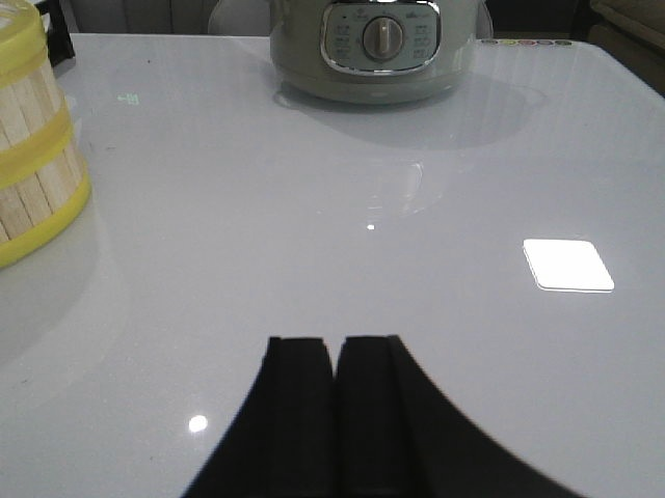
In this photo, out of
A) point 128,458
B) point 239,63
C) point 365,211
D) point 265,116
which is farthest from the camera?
point 239,63

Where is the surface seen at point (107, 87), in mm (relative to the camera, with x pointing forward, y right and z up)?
(641, -275, 186)

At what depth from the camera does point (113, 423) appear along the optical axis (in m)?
0.26

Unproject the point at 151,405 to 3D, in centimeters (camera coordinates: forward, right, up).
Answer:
(27.2, -9.4, -8.9)

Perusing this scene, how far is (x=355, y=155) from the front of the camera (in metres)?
0.50

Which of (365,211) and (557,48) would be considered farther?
(557,48)

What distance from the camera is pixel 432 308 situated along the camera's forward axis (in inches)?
12.99

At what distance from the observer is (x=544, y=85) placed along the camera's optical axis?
2.149 ft

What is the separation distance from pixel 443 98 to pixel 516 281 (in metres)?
0.33

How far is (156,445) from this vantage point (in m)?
0.25

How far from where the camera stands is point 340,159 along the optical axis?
493mm

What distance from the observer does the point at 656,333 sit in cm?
31.5

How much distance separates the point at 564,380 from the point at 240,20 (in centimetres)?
81.4

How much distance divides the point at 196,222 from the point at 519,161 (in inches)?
12.02

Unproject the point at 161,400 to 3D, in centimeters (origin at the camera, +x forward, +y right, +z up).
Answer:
(27.4, -8.9, -8.7)

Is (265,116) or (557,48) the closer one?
(265,116)

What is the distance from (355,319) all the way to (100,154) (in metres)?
0.33

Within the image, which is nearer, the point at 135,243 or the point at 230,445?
the point at 230,445

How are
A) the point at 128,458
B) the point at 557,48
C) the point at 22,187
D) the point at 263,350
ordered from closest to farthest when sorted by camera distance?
the point at 128,458 < the point at 263,350 < the point at 22,187 < the point at 557,48

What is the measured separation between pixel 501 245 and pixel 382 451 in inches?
12.86

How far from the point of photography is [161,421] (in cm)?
26.4

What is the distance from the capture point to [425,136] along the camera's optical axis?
53.4 centimetres

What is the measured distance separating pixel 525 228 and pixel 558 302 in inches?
3.23
